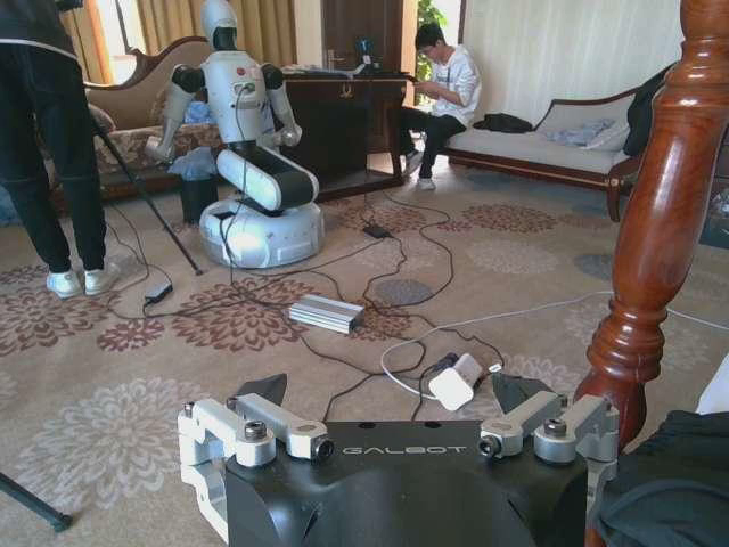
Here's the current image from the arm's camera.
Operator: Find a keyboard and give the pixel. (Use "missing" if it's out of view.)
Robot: missing
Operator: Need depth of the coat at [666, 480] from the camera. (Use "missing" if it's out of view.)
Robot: 0.9 feet
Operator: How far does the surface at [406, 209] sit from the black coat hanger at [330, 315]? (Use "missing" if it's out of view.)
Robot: missing
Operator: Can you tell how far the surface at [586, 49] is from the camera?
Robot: 10.9 feet
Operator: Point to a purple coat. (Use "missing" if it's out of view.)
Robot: missing
